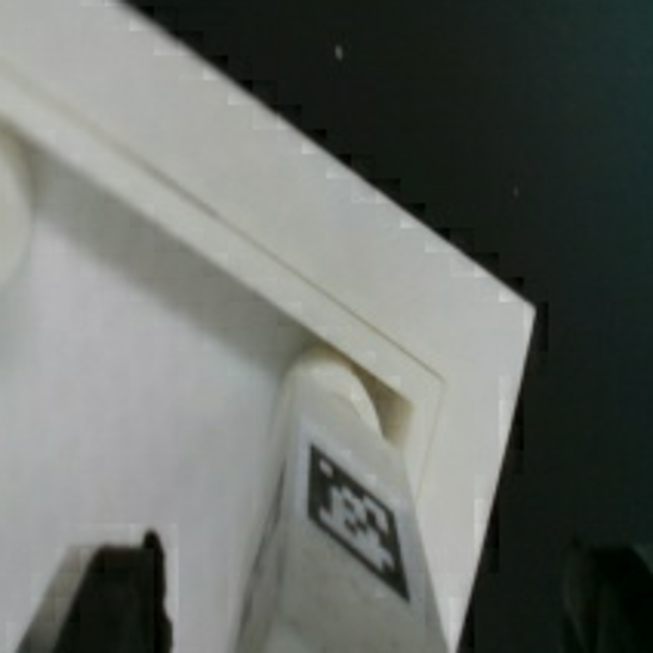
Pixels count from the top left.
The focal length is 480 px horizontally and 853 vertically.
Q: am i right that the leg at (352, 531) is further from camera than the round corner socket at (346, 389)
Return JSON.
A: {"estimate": false}
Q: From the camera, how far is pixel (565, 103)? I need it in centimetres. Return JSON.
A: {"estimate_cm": 16.5}
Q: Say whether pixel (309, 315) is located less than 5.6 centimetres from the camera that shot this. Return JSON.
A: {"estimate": false}
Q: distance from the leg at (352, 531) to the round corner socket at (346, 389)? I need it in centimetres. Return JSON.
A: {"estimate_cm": 4.9}
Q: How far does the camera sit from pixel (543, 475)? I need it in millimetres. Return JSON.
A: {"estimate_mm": 171}
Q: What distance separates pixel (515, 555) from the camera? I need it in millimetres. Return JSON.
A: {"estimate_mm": 171}
